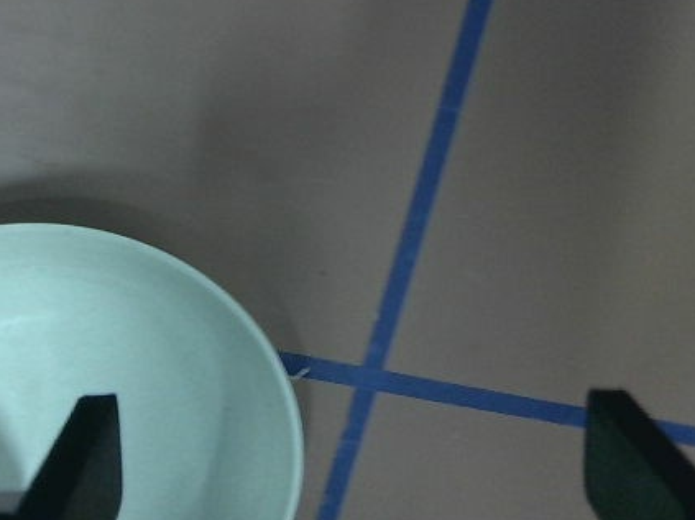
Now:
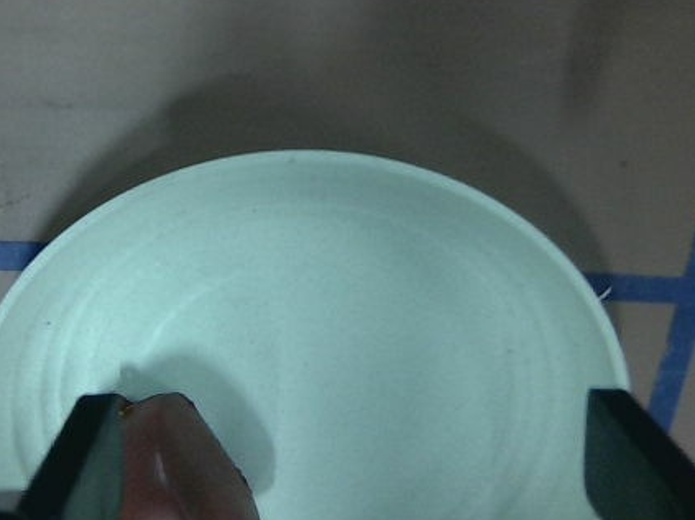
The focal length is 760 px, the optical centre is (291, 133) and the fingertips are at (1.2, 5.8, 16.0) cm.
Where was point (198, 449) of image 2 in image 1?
out of view
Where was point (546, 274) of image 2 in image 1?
[253, 349]
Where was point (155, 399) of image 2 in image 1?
out of view
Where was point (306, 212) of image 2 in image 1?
[80, 277]
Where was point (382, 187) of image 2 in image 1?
[136, 264]
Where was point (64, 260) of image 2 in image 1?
out of view
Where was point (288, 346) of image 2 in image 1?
[51, 384]
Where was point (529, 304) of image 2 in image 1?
[241, 372]
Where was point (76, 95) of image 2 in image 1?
out of view
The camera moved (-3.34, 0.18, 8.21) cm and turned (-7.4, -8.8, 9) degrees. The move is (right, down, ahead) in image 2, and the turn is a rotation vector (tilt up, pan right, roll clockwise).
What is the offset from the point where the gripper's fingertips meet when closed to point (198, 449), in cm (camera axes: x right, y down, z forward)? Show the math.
In image 1: out of view, so can't triangulate
Depth by eye ≈ 23.4 cm
Right of the camera = (x − centre x) × depth / focal length = (198 − 291) × 23.4 / 760 = -2.9 cm
Down from the camera = (y − centre y) × depth / focal length = (449 − 133) × 23.4 / 760 = 9.7 cm
Offset = (right, down, depth) − fingertips = (-2.9, 9.7, 23.4) − (1.2, 5.8, 16.0) = (-4.1, 3.9, 7.4) cm
Would closing now pinch that exact spot? no
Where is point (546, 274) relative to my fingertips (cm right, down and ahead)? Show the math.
In image 1: (253, 349)
Lens distortion: small
With the camera's turn undone = (253, 349) rotated by (7.4, 8.8, -9) degrees = (395, 242)
Shift in x = 395 − 546 = -151 px
Pixels from centre = 395 − 291 = 104 px
Depth = (focal length × move right − pixels from centre × move ahead) / shift = (760 × (-3.34) − 104 × 8.21) / (-151) = (-2538.4 − 853.84) / (-151) = -3392.24 / (-151) = 22.5 cm
Right of the camera = (x − centre x) × depth / focal length = (546 − 291) × 22.5 / 760 = 7.5 cm
Down from the camera = (y − centre y) × depth / focal length = (274 − 133) × 22.5 / 760 = 4.2 cm
Offset = (right, down, depth) − fingertips = (7.5, 4.2, 22.5) − (1.2, 5.8, 16.0) = (6.3, -1.6, 6.5) cm
Would closing now pinch that exact spot? no
